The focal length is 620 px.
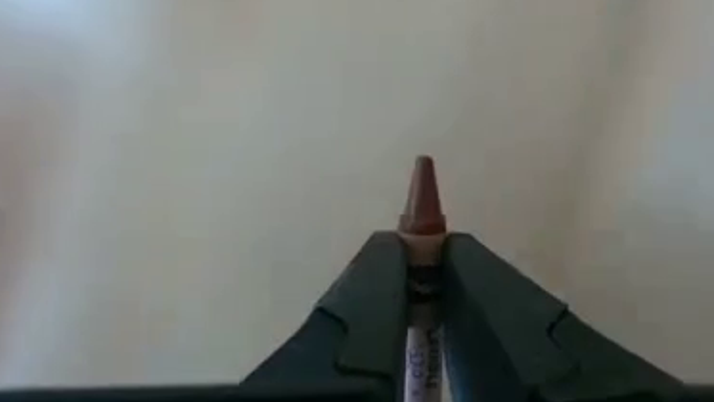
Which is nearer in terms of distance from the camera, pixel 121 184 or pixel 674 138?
pixel 674 138

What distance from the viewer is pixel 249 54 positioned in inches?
5.96

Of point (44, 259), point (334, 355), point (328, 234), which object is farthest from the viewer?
point (44, 259)

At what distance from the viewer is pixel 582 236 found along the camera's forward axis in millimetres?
126

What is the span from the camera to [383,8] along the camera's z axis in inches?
5.57

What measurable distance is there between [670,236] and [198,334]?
10.6 cm

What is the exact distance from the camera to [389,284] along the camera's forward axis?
84mm

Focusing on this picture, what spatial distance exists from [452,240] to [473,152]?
0.037m

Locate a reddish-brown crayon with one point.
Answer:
(420,200)

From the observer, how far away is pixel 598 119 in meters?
0.126

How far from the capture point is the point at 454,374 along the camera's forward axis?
86 millimetres

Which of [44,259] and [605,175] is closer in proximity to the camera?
[605,175]

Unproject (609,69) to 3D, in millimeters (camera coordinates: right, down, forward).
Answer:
(53, -27, 126)

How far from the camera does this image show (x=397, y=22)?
0.140m

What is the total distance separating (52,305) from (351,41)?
10.3 centimetres

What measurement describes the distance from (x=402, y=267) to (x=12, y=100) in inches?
5.41

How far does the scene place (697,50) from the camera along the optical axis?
0.397 feet

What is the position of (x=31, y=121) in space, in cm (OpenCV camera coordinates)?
(-9.0, -2.2, 17.0)
